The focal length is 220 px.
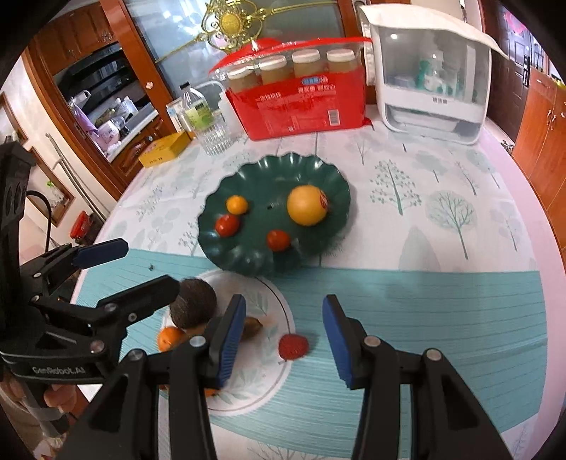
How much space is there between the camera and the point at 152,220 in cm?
42.5

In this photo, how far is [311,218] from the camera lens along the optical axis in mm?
274

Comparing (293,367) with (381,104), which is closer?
(293,367)

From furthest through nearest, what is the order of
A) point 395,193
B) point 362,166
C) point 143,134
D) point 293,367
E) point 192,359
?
point 143,134
point 362,166
point 395,193
point 293,367
point 192,359

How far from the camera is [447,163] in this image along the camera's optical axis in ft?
1.005

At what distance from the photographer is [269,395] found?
19.8 centimetres

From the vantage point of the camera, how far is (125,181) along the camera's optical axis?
1123 millimetres

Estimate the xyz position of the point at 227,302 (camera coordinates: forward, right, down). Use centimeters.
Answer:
(27.4, -7.4, 7.8)

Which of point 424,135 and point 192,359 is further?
point 424,135

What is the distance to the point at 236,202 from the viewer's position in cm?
32.9

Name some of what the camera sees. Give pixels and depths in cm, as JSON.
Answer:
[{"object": "red berry-like fruit", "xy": [293, 347], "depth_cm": 19.8}, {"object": "white plate", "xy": [279, 308], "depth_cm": 25.3}]

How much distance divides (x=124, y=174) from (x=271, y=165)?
136.5 centimetres

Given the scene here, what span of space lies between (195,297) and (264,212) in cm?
16.8

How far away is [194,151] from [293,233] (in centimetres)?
46.0

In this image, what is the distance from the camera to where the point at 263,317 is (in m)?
0.252

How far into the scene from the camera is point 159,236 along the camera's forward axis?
38.7 centimetres

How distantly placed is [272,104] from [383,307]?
417 millimetres

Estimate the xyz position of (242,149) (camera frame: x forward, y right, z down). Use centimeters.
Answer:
(48.1, -9.9, -22.6)
